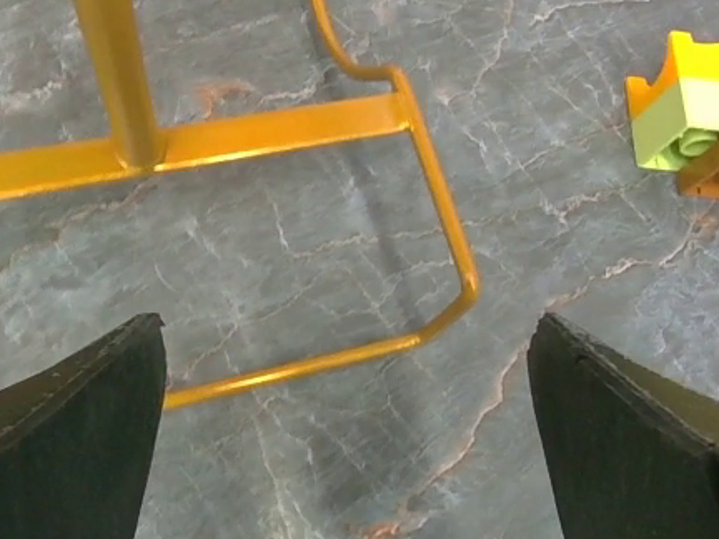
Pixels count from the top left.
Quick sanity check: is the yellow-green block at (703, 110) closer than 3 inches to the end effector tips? No
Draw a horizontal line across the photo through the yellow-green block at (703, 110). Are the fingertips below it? Yes
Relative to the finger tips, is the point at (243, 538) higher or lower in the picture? Lower
